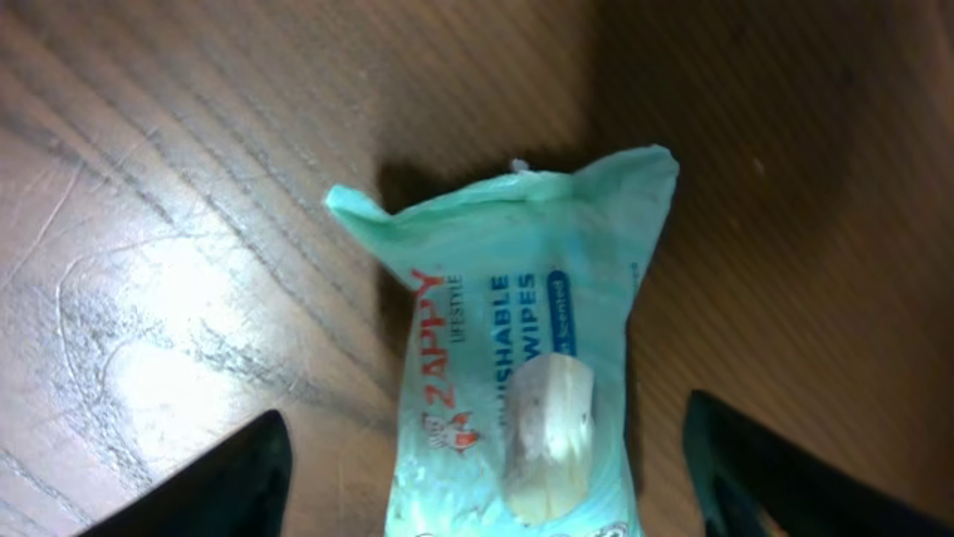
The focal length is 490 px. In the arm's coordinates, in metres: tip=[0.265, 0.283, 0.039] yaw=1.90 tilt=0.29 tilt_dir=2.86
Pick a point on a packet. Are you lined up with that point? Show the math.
Packet: pixel (517, 254)
Spot straight below the gripper: (463, 417)
Offset right in the picture ≈ 0.012 m
Offset up in the picture ≈ 0.035 m
Picture right, in the arm's axes = (cos(yaw), sin(yaw)) = (cos(1.90), sin(1.90)) = (-0.323, 0.946)
Picture up, in the arm's axes = (-sin(yaw), cos(yaw)) = (-0.946, -0.323)
Move = offset right × picture right + offset up × picture up = 0.012 × (-0.323, 0.946) + 0.035 × (-0.946, -0.323) = (-0.037, 0.000) m
Goal = tip + move = (0.265, 0.283) + (-0.037, 0.000) = (0.228, 0.283) m
Length of the move = √((-0.037)² + 0.000²) = 0.037 m
Lined up (within 0.02 m)? 0.037 ≥ 0.02, so no
